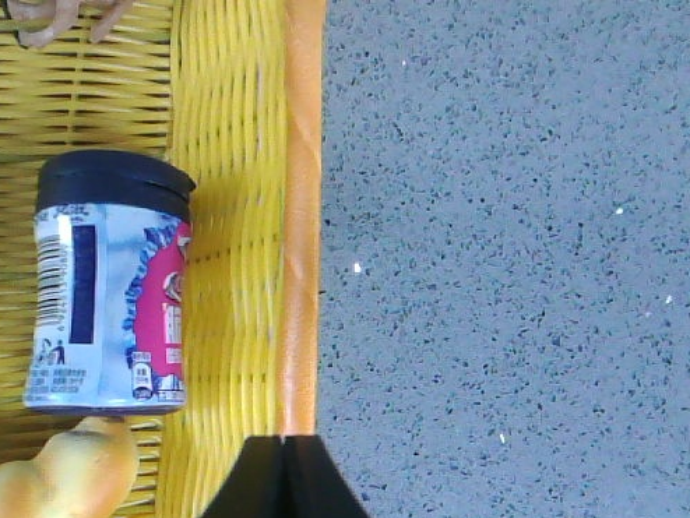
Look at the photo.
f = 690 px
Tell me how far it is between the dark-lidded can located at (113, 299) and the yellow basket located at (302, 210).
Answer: 6.2 cm
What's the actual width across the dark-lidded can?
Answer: 4.3 cm
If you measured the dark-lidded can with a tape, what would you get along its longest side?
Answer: 7.9 cm
